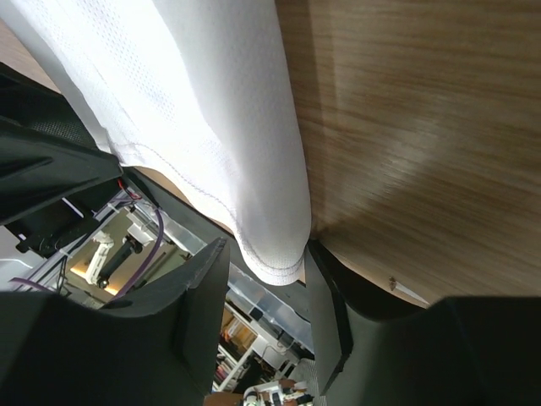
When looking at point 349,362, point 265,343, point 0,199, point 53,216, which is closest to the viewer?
point 349,362

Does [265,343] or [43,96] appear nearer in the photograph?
[43,96]

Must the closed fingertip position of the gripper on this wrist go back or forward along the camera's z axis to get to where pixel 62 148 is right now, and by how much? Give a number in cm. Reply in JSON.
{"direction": "forward", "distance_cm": 3.0}

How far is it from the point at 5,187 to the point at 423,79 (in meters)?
0.21

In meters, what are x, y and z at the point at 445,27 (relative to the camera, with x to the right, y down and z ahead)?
(0.023, -0.024, 0.044)

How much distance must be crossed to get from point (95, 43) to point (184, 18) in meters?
0.06

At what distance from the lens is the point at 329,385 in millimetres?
87

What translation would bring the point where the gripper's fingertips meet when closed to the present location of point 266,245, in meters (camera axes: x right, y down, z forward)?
(0.001, 0.000, -0.011)

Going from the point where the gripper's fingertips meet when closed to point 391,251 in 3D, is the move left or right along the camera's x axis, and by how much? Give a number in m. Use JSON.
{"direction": "right", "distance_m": 0.042}

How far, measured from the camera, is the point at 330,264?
107mm

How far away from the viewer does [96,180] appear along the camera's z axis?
197 millimetres

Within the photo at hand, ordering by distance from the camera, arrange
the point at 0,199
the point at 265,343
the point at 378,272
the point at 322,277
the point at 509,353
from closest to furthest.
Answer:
the point at 509,353, the point at 322,277, the point at 378,272, the point at 0,199, the point at 265,343

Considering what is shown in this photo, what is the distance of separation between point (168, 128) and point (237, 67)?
0.245ft

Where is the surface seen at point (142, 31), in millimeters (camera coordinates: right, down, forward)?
(-37, -49, 95)

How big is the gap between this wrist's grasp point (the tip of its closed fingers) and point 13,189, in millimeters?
147

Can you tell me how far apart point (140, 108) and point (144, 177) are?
243 millimetres

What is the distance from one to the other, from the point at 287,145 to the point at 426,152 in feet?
0.13

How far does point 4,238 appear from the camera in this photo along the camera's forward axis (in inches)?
14.87

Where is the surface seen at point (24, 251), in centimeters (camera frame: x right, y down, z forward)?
(-29.1, 5.8, 38.6)

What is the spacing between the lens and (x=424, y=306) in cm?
12.1

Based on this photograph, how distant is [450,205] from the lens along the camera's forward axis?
7.0 cm

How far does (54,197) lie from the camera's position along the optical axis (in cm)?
18.8

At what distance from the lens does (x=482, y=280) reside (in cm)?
8.4

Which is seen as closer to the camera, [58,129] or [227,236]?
[58,129]

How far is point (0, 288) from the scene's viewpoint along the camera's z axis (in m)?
0.40

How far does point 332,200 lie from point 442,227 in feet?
0.12

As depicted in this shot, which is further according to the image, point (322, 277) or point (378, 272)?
point (378, 272)
